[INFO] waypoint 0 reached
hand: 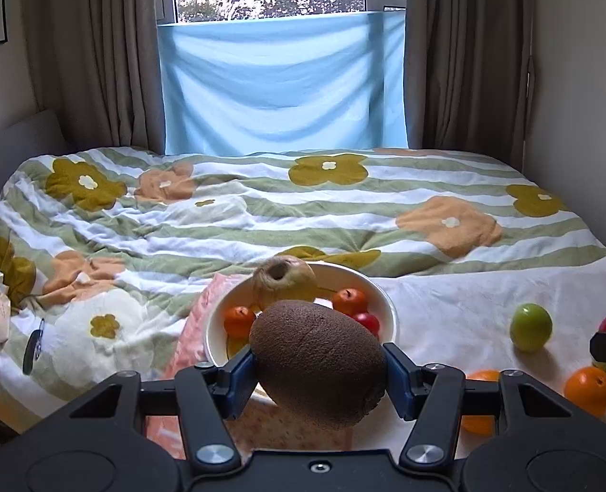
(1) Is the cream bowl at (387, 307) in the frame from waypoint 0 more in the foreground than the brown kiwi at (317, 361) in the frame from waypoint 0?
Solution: No.
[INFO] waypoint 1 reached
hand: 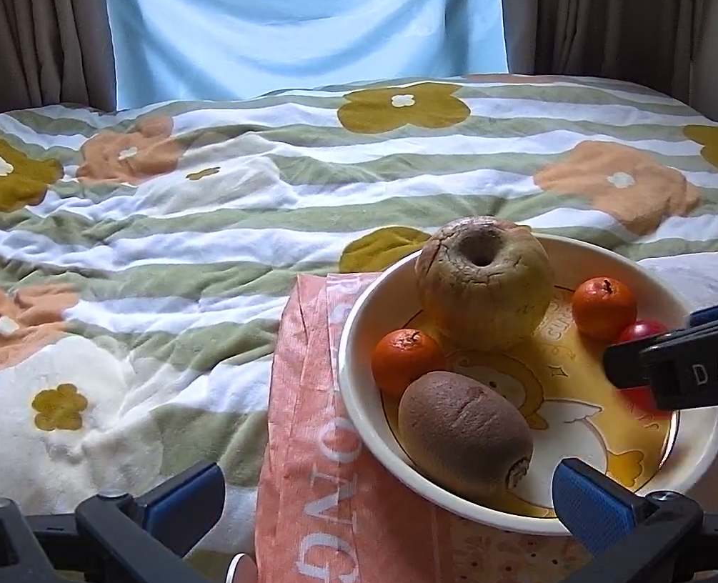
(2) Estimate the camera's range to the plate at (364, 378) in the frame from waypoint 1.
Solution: From where the picture was taken, the plate at (364, 378) in the frame from waypoint 1 is about 25.6 centimetres away.
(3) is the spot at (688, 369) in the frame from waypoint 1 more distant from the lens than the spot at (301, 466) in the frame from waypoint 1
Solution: No.
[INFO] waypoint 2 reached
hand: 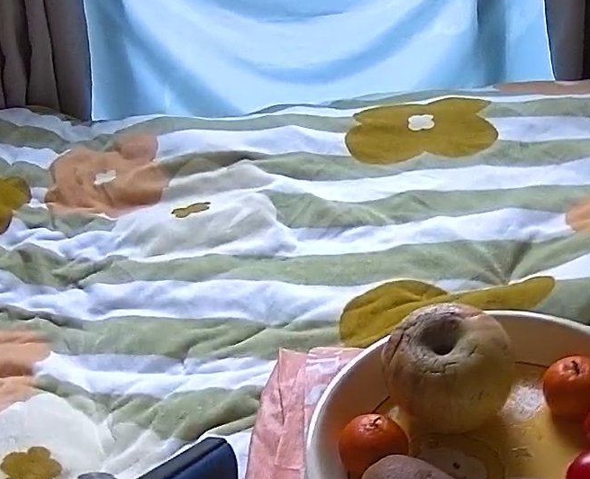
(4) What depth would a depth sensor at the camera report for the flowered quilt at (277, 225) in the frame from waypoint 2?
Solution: The camera is separated from the flowered quilt at (277, 225) in the frame from waypoint 2 by 99.2 centimetres.
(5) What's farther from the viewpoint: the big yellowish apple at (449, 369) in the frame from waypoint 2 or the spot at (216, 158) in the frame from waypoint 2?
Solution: As for the big yellowish apple at (449, 369) in the frame from waypoint 2 and the spot at (216, 158) in the frame from waypoint 2, the farther away is the spot at (216, 158) in the frame from waypoint 2.
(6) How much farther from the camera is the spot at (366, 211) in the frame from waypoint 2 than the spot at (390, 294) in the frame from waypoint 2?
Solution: The depth gap between the spot at (390, 294) in the frame from waypoint 2 and the farther spot at (366, 211) in the frame from waypoint 2 is 17.4 centimetres.
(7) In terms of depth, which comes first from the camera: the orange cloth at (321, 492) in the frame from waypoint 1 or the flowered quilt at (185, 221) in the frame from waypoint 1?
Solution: Looking at the orange cloth at (321, 492) in the frame from waypoint 1 and the flowered quilt at (185, 221) in the frame from waypoint 1, what sits nearer the lens is the orange cloth.
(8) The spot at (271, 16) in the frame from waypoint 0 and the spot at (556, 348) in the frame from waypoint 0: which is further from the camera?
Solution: Of the pair the spot at (271, 16) in the frame from waypoint 0 and the spot at (556, 348) in the frame from waypoint 0, the one farther out is the spot at (271, 16) in the frame from waypoint 0.
